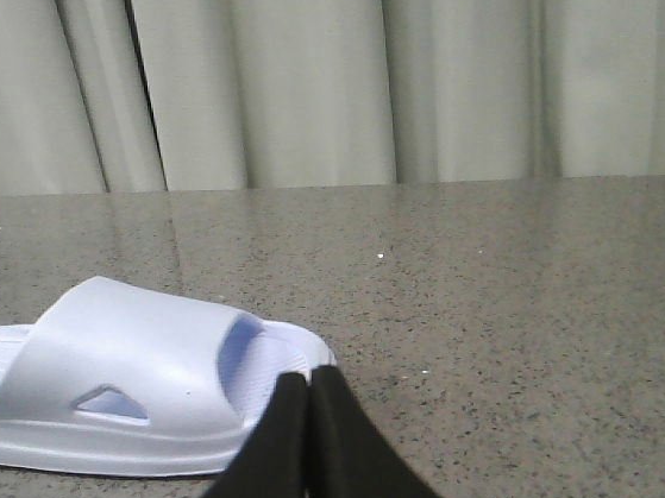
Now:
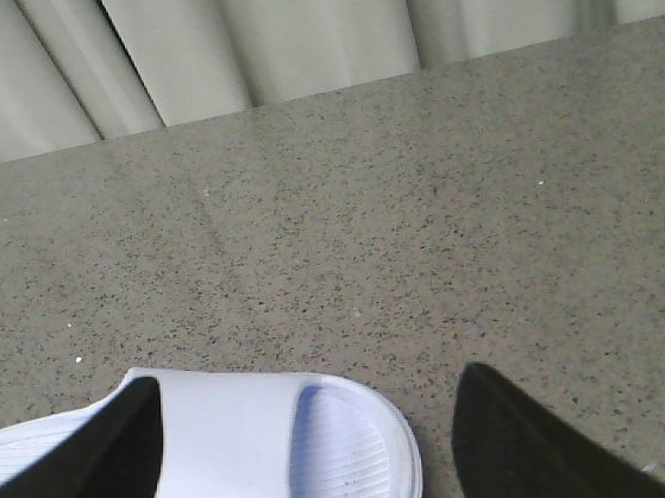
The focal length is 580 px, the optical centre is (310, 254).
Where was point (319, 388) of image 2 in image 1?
[259, 330]
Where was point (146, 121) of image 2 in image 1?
[153, 185]
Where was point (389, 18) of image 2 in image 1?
[377, 135]
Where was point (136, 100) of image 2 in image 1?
[149, 162]
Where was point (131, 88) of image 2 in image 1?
[148, 151]
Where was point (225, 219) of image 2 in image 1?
[204, 246]
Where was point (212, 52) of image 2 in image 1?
[226, 135]
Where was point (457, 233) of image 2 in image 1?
[404, 272]
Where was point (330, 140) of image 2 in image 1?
[310, 212]
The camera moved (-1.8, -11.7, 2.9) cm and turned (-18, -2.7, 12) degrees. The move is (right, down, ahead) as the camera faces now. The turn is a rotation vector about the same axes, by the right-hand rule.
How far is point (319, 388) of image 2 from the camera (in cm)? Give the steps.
Match in image 1: (259, 330)
Lens distortion: small
Without the rotation = (259, 330) rotated by (18, 2.7, -12) degrees = (284, 154)
Disparity in y = 154 − 388 = -234 px
Pixels from centre = 154 − 254 = -100 px
Depth = (focal length × move down − pixels from centre × move ahead) ÷ disparity = (580 × (-11.7) − (-100) × 2.9) ÷ (-234) = (-6786 − (-290)) ÷ (-234) = -6496 ÷ (-234) = 27.8 cm
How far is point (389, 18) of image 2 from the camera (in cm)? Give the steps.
Match in image 1: (377, 135)
Lens distortion: small
Without the rotation = (377, 135) rotated by (18, 2.7, -12) degrees = (365, -92)
Disparity in y = -92 − 18 = -110 px
Pixels from centre = -92 − 254 = -346 px
Depth = (focal length × move down − pixels from centre × move ahead) ÷ disparity = (580 × (-11.7) − (-346) × 2.9) ÷ (-110) = (-6786 − (-1003.4)) ÷ (-110) = -5782.6 ÷ (-110) = 52.6 cm
